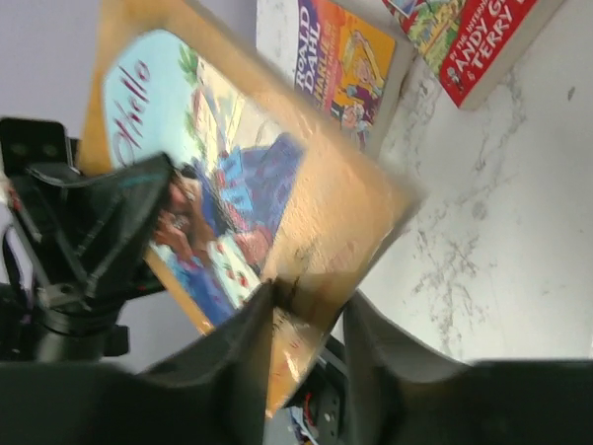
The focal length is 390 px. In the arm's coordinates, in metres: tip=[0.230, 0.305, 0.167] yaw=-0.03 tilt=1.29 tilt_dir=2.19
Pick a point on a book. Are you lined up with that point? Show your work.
Book: at (274, 199)
Where the gripper would land, going straight down: (557, 273)
Offset right in the picture: about 0.002 m
Offset up in the picture: about 0.034 m
Picture right, in the arm's axes = (cos(yaw), sin(yaw)) = (cos(-0.03), sin(-0.03)) = (1.000, -0.030)
Picture up, in the arm's axes = (-sin(yaw), cos(yaw)) = (0.030, 1.000)
Move = offset right * picture right + offset up * picture up = 0.002 * (1.000, -0.030) + 0.034 * (0.030, 1.000) = (0.003, 0.034) m
New position = tip + move = (0.230, 0.305) + (0.003, 0.034) = (0.233, 0.339) m
Length of the move = sqrt(0.003^2 + 0.034^2) = 0.034 m
Lined up (within 0.02 m)? 0.034 >= 0.02, so no
